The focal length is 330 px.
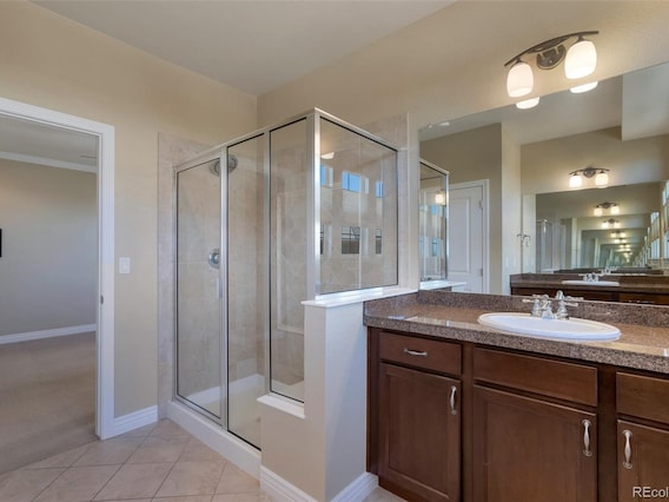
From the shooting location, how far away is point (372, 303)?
1.76 m

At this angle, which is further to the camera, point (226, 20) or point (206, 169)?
point (206, 169)

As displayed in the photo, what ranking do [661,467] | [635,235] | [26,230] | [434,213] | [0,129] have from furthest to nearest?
[26,230]
[0,129]
[434,213]
[635,235]
[661,467]

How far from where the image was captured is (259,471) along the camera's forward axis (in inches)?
71.4

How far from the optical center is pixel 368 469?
1.71 m

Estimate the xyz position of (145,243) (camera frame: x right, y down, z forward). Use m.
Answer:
(-1.41, -0.06, 2.46)

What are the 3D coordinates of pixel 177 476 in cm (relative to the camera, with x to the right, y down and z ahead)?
(-88, 126, 185)

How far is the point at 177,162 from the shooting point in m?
2.64

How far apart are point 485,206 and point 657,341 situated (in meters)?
0.99

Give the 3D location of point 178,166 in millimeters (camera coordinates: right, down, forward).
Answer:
(-1227, -661, 2602)

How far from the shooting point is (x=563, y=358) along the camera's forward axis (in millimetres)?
1209

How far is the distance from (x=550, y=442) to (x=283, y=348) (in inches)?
57.9

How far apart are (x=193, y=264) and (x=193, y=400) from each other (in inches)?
40.8

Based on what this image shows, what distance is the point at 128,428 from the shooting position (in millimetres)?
2337

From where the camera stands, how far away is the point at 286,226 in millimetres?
2359

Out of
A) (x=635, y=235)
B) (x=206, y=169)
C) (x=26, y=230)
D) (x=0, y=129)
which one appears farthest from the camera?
(x=26, y=230)

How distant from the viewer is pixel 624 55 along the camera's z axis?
148 centimetres

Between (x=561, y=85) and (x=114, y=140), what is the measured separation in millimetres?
2727

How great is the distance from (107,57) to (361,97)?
1.77 metres

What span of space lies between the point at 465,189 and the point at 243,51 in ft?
6.20

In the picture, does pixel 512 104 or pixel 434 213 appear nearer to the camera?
pixel 512 104

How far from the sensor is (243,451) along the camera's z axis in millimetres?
1934
